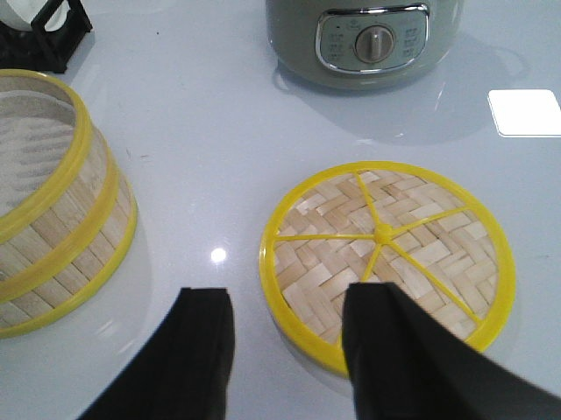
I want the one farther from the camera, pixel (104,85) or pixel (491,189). Pixel (104,85)
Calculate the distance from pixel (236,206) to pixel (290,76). 221mm
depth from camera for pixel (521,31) 599mm
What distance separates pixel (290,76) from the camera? 577mm
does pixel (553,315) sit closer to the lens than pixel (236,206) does Yes
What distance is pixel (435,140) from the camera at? 488mm
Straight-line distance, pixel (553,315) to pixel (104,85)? 578mm
